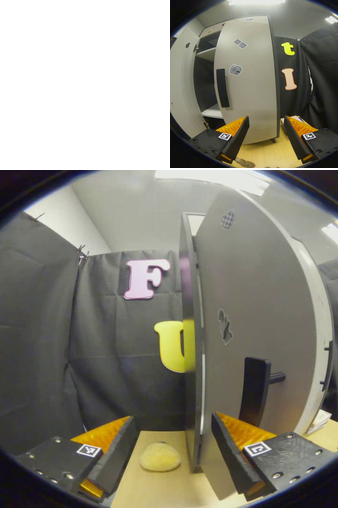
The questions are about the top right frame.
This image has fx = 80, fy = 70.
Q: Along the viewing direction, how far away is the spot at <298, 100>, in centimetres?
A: Maybe 86.5 centimetres.
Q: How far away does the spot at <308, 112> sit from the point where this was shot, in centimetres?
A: Somewhere near 81.1 centimetres.
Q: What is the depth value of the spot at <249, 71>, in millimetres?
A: 298 millimetres or so.
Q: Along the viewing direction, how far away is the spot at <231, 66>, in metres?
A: It's roughly 0.282 metres from the lens.
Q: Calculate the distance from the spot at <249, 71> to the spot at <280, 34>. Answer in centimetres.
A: About 119.1 centimetres.
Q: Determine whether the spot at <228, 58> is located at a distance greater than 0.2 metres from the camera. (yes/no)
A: Yes.
